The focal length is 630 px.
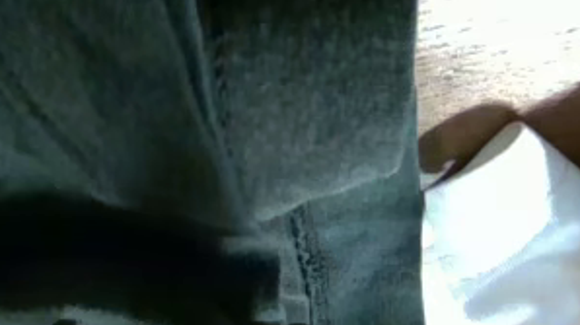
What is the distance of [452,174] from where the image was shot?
133mm

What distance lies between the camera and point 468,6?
0.323 feet

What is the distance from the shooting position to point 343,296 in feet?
0.478

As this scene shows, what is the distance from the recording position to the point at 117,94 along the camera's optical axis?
7.2 cm

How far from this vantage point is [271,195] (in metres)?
0.084

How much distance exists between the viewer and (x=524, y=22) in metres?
0.103

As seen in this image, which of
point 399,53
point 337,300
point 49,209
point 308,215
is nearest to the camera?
point 399,53

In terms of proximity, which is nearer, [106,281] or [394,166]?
[394,166]

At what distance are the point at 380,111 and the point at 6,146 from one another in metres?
0.053

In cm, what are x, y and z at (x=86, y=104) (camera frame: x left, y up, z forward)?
(2.5, 0.7, 7.3)

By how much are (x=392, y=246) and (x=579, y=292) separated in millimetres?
34

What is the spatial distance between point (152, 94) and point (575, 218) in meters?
0.089

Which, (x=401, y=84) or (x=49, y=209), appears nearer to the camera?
(x=401, y=84)

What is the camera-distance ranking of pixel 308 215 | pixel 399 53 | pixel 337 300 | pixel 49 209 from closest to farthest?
pixel 399 53
pixel 49 209
pixel 308 215
pixel 337 300

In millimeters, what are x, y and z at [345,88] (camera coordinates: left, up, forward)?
(-6, 8, 70)

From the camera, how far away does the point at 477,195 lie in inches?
4.87

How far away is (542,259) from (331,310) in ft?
0.146

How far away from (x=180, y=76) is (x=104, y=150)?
0.67 inches

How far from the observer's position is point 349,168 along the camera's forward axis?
8.0 centimetres

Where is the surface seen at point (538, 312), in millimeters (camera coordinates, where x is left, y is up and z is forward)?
(-46, -28, 131)

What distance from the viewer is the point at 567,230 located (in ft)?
0.418

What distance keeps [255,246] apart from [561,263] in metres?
0.058
